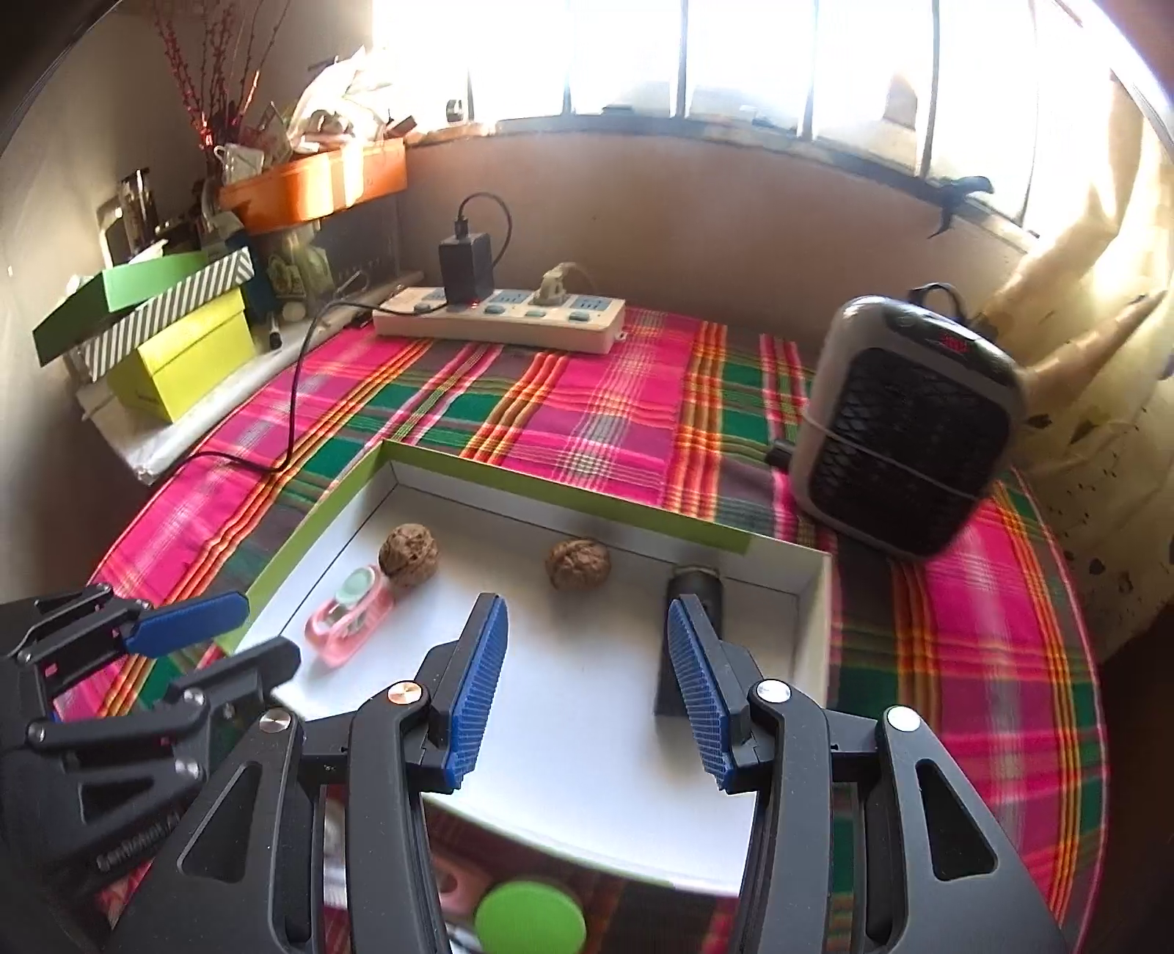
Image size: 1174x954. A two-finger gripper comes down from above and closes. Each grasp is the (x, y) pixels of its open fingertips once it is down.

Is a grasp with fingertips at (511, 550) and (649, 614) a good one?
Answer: Yes

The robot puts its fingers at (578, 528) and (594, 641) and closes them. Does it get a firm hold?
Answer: No

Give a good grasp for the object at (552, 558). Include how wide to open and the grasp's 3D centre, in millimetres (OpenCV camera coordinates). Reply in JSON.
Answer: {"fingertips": [[536, 548], [624, 614]], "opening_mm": 56, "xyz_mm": [-2, 41, 207]}

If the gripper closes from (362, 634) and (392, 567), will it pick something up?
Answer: No

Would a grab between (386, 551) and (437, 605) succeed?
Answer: Yes

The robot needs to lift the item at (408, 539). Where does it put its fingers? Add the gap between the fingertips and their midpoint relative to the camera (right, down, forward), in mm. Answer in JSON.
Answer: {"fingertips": [[309, 658], [448, 546]], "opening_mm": 90, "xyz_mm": [-96, 51, 194]}

